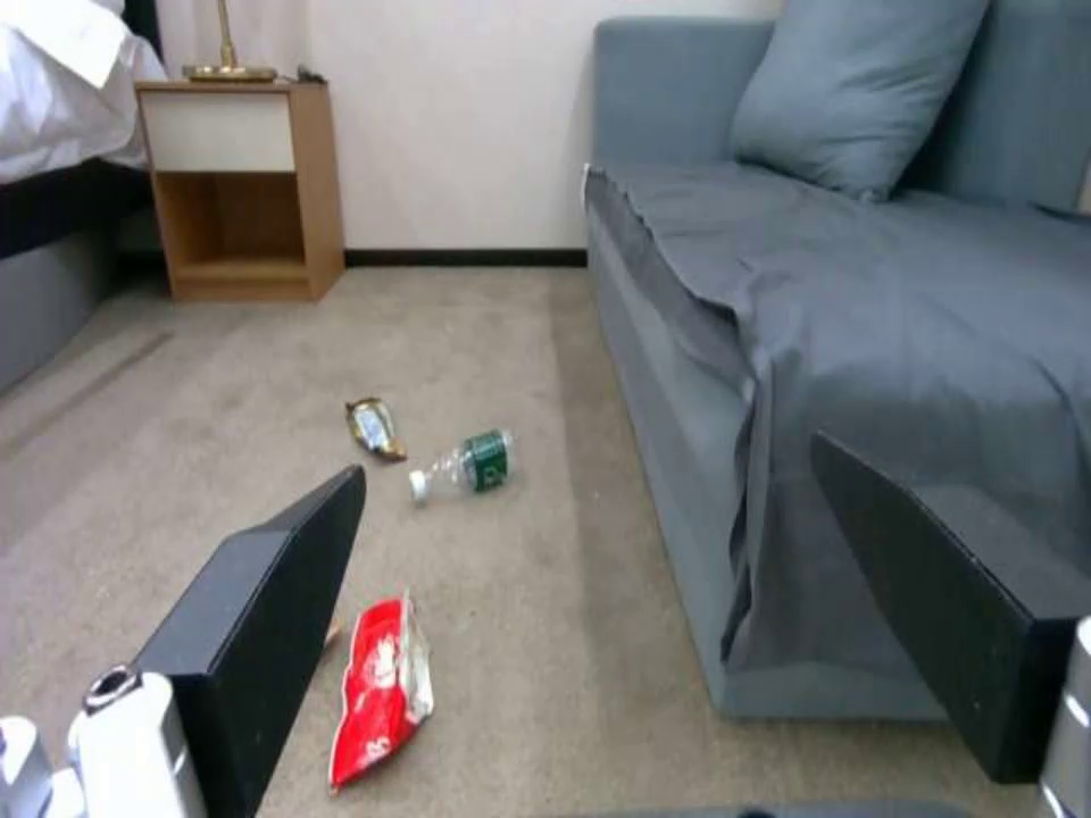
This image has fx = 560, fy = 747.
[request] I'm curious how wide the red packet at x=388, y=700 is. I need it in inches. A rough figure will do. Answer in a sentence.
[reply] The red packet at x=388, y=700 has a width of 4 inches.
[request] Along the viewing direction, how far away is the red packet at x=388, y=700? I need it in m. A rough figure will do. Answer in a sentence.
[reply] The red packet at x=388, y=700 lies at roughly 0.53 meters from the camera.
